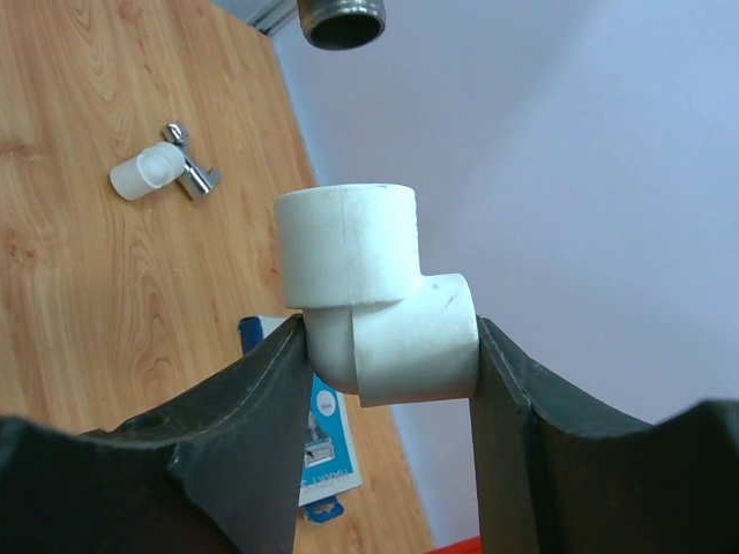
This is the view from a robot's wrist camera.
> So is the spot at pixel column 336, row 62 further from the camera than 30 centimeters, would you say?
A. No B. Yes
B.
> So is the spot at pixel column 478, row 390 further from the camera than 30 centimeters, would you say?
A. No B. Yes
A.
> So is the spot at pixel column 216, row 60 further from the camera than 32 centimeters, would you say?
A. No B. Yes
B.
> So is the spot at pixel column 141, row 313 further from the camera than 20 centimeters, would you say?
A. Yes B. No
A.
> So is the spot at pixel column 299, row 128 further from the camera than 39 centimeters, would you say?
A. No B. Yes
B.
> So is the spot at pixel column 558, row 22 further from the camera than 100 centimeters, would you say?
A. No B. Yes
A.
